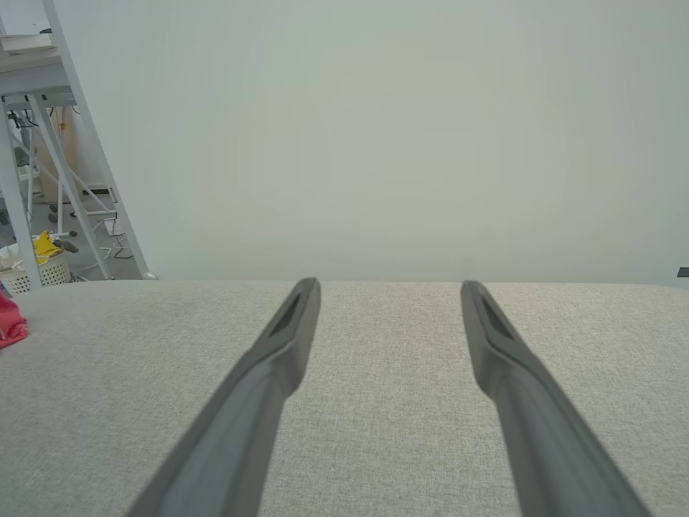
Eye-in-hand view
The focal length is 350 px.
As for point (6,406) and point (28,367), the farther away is point (28,367).
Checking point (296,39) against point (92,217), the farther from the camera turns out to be point (92,217).
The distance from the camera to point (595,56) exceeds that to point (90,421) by seventeen centimetres.
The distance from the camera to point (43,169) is two hundred thirty-three centimetres.
